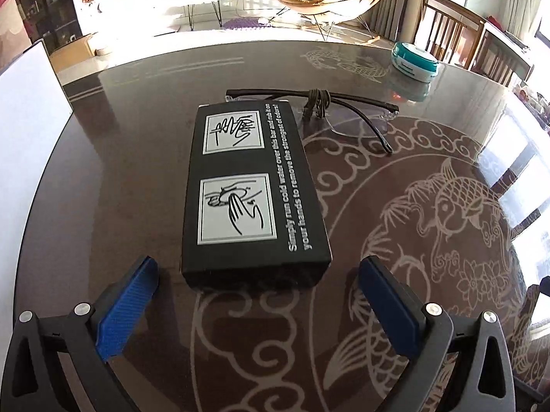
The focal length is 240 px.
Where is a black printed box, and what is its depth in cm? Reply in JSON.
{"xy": [253, 221], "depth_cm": 9.1}
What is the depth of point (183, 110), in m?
0.190
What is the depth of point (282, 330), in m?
0.096
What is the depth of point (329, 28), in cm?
172.7
